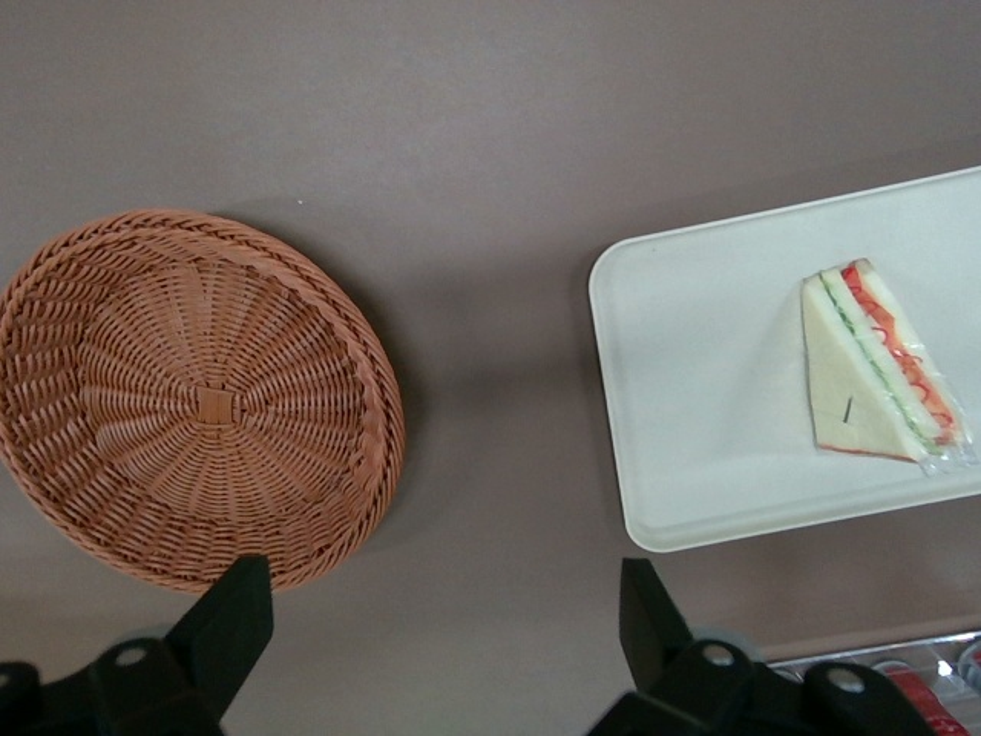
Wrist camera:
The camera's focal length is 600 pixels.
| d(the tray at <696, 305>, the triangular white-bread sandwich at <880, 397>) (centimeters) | 14 |
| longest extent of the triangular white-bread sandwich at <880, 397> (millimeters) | 142 |
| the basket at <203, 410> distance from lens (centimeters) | 45 |
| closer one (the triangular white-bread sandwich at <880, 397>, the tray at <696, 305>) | triangular white-bread sandwich |
